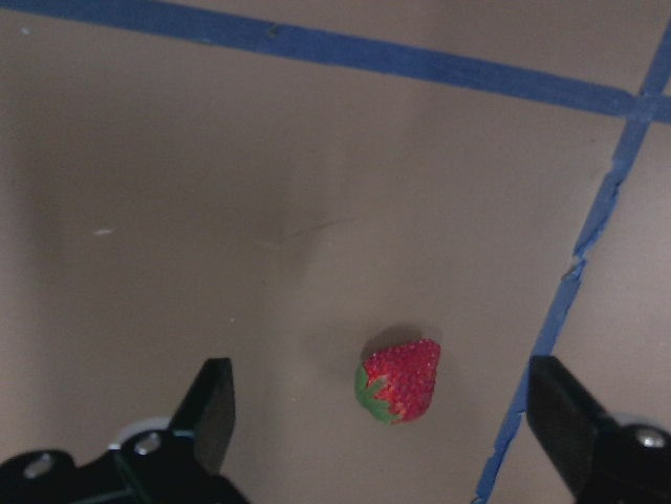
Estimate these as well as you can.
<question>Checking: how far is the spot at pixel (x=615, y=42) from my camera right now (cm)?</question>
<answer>16.7</answer>
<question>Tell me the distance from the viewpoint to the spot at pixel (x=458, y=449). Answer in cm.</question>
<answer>24.3</answer>
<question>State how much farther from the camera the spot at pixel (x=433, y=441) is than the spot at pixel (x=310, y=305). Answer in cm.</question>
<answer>4.2</answer>
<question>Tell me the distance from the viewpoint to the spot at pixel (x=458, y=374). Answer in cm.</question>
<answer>22.2</answer>
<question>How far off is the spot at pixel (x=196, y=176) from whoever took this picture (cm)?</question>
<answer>16.9</answer>
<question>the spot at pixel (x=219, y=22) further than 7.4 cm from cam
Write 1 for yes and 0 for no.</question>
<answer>1</answer>
